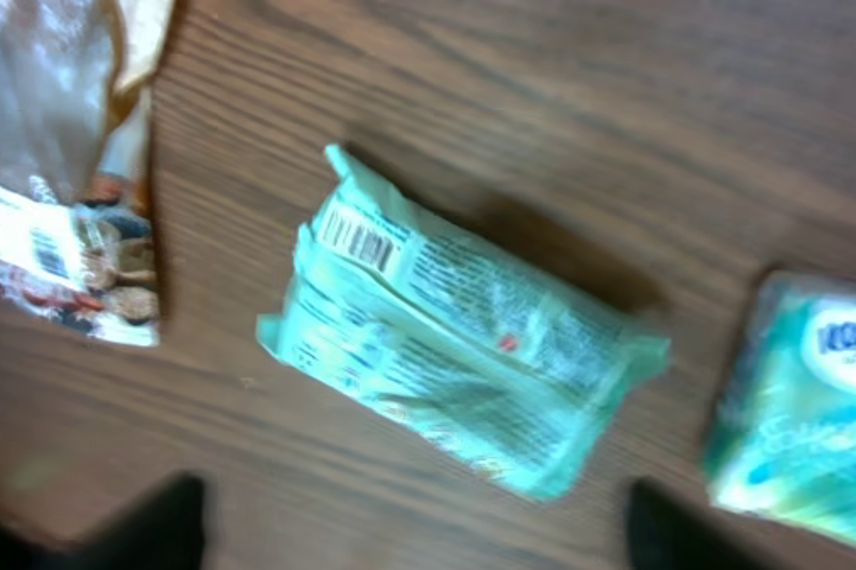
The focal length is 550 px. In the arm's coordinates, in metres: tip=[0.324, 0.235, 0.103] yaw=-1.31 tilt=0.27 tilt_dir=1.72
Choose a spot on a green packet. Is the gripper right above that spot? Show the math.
Green packet: pixel (451, 336)
Where the gripper would land: (503, 310)
Offset right in the picture ≈ -0.016 m
Offset up in the picture ≈ -0.011 m
Picture right, in the arm's axes = (cos(yaw), sin(yaw)) = (cos(-1.31), sin(-1.31)) = (0.258, -0.966)
Picture up, in the arm's axes = (-sin(yaw), cos(yaw)) = (0.966, 0.258)
Move = offset right · picture right + offset up · picture up = -0.016 · (0.258, -0.966) + (-0.011) · (0.966, 0.258) = (-0.015, 0.013) m
New position = tip + move = (0.324, 0.235) + (-0.015, 0.013) = (0.309, 0.248) m
Distance to move = √((-0.015)² + 0.013²) = 0.01985 m
Lined up (within 0.02 m)? 0.01985 < 0.02, so yes
